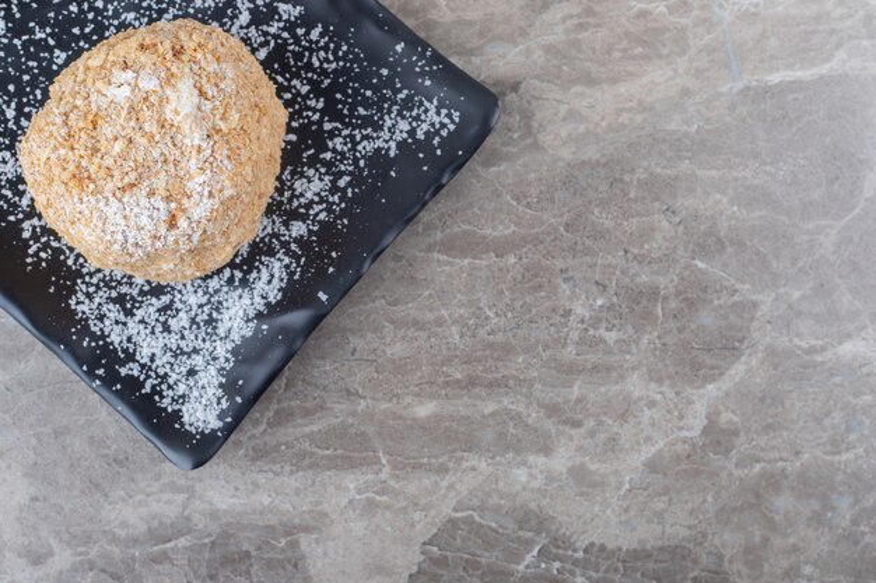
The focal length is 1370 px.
<question>Grasp planning: width of the golden brown crust at (158, 151) (mm)? A rough figure will do. Just the number.</question>
<answer>70</answer>
<question>Can you tell how far the golden brown crust at (158, 151) is from the camera (mm)? A rough figure will do. Just the number.</question>
<answer>367</answer>
